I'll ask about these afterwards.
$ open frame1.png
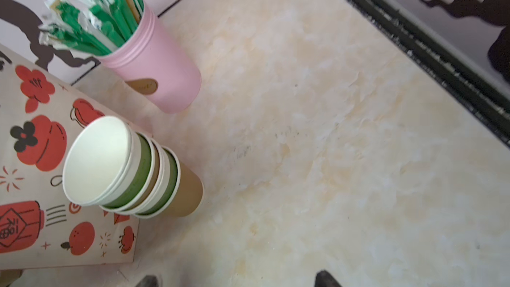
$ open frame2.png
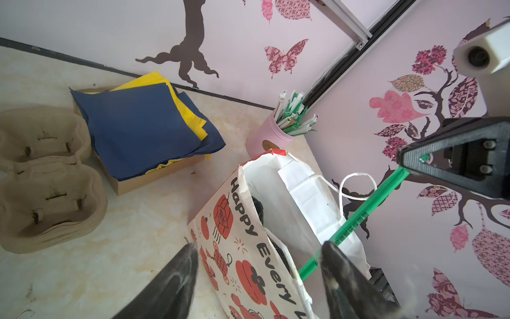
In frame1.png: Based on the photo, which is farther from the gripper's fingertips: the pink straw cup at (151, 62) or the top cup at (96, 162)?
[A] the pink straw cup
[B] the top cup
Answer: [A] the pink straw cup
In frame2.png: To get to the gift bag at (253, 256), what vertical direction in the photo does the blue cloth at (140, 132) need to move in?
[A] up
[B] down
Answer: [B] down
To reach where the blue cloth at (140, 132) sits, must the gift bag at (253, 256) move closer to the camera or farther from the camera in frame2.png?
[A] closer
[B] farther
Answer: [B] farther
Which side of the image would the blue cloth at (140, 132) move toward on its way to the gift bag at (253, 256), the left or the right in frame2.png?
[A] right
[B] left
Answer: [A] right
